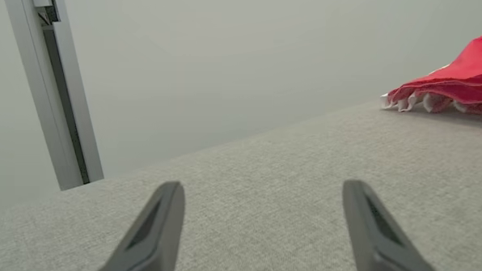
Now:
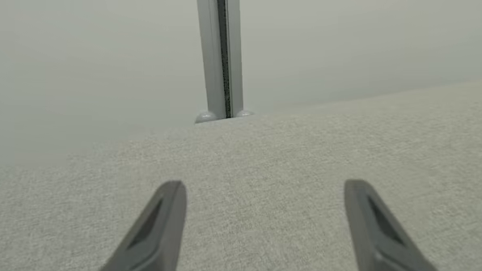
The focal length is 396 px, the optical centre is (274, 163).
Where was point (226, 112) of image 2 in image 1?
[84, 187]
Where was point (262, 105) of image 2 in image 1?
[127, 172]
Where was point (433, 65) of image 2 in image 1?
[303, 104]
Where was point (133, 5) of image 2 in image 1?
out of view
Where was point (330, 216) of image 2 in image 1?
out of view
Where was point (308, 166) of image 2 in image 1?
hidden
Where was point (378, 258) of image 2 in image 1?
on the gripper
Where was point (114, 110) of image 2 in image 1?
out of view
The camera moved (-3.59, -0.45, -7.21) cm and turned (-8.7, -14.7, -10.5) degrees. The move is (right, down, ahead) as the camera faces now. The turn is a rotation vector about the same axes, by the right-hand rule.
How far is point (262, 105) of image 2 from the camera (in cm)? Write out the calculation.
Match in image 1: (127, 172)
Lens distortion: small
Without the rotation = (127, 172) rotated by (8.7, 14.7, 10.5) degrees = (239, 96)
Parallax in x = 239 - 262 = -23 px
Pixels from centre = 239 - 274 = -35 px
Depth = (focal length × move right - pixels from centre × move ahead) / parallax = (396 × (-3.59) - (-35) × (-7.21)) / (-23) = (-1421.64 - 252.35) / (-23) = -1673.99 / (-23) = 72.8 cm
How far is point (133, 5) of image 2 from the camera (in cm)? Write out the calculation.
Match in image 1: out of view, so can't triangulate
Depth ≈ 58.0 cm
